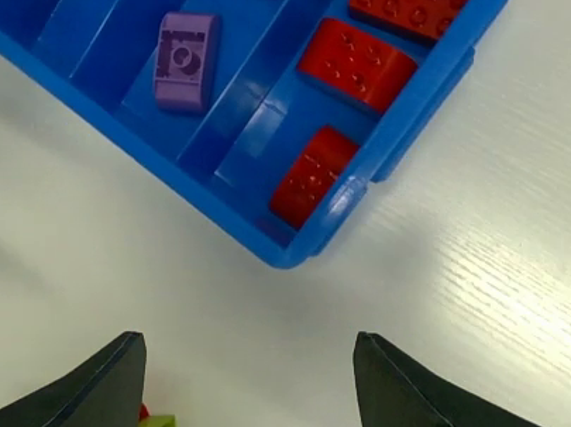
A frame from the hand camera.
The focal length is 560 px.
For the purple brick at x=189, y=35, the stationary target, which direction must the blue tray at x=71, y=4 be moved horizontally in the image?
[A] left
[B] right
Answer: [B] right
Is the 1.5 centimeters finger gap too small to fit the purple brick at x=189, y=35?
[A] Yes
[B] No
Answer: [A] Yes
